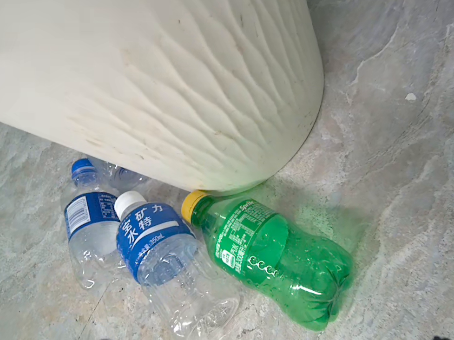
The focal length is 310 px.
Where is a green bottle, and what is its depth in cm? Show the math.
Location: (293, 264)
Edge pixels: (244, 283), (285, 218)
Size in the image = sqrt((285 - 244)**2 + (283 - 218)**2) = 77 px
Real size ~ 5.6 cm
Depth = focal length * real size / size in the image = 310 * 5.6 / 77 = 22.5 cm
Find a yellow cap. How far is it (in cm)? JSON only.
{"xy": [197, 195], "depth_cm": 29.4}
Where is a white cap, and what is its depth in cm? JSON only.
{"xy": [132, 197], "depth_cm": 32.7}
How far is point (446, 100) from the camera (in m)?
0.27
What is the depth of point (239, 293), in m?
0.29
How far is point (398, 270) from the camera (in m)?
0.25
